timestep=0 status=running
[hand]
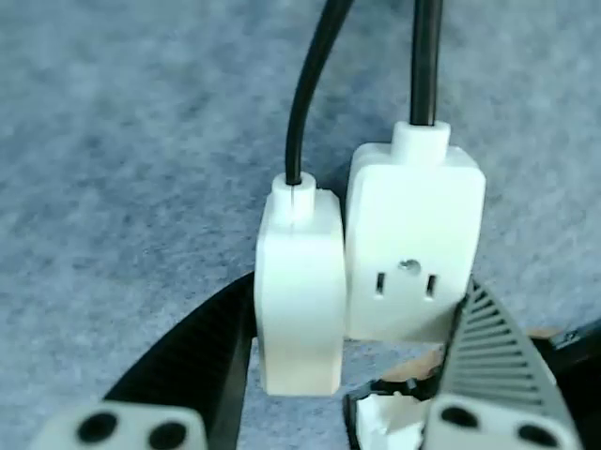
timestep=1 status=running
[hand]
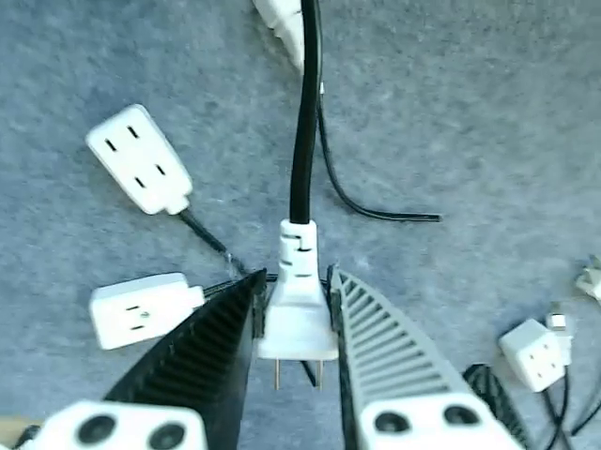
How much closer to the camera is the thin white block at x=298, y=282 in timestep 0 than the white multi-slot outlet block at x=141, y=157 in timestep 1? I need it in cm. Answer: 10.7
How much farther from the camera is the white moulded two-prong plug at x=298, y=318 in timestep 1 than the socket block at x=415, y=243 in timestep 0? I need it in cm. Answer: 2.5
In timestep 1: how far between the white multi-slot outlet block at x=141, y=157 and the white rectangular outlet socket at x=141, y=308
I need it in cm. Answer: 8.2
